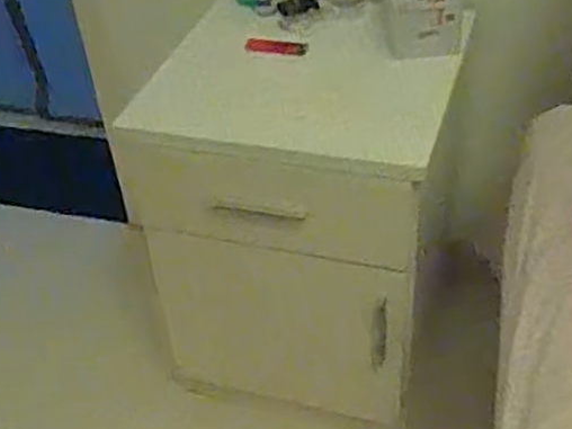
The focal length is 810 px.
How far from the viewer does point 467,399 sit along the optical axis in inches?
49.07

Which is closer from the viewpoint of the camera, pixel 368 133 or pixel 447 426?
pixel 368 133

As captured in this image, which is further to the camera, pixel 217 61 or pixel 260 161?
pixel 217 61

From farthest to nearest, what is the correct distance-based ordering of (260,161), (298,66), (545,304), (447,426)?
1. (447,426)
2. (298,66)
3. (260,161)
4. (545,304)

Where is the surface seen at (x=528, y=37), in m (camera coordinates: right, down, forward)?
(0.387, -0.282, 1.319)

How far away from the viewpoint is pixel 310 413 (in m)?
1.30

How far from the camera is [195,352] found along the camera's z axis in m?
1.33

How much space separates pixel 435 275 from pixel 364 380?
0.20 metres

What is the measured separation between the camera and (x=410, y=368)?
124.1 centimetres

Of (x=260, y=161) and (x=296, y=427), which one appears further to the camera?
(x=296, y=427)

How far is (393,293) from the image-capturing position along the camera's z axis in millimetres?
1067

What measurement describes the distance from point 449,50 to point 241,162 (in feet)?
1.02

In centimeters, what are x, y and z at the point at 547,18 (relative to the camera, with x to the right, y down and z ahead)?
(40.7, -30.4, 128.5)

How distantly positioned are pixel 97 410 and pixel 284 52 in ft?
2.27

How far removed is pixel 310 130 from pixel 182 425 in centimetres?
60.3

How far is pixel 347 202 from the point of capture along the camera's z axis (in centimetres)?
95.2

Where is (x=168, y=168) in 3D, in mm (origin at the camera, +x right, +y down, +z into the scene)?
(-145, -57, 999)

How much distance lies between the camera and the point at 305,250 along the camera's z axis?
103.5 cm

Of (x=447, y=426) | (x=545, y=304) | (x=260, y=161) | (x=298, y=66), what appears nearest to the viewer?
(x=545, y=304)

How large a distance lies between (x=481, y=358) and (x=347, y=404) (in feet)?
0.72

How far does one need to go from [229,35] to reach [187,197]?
0.846 ft

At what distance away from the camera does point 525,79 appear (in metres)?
1.36

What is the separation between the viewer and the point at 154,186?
3.383ft
